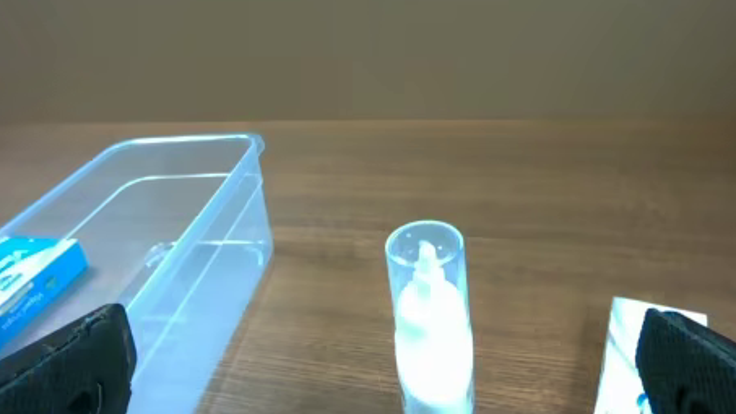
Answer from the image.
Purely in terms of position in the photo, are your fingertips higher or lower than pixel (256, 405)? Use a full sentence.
In the photo, the fingertips appear higher than pixel (256, 405).
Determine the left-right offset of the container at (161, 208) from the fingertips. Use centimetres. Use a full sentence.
The side offset from the fingertips to the container at (161, 208) works out to 19.6 cm left.
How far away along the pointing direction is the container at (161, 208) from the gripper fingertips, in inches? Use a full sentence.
Looking down the gripper's axis, the fingertips are behind the container at (161, 208) by 11.5 in.
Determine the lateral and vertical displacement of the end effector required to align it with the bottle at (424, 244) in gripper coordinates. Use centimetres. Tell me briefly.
Shift 0.8 cm right and 3.8 cm down.
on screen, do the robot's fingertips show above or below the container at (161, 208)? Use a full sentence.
In the picture, the robot's fingertips are below the container at (161, 208).
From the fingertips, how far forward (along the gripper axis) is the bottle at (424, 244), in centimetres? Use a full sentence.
The fingertips would draw even with the bottle at (424, 244) after a forward move of 7.9 cm.
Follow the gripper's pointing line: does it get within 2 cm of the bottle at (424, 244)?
No
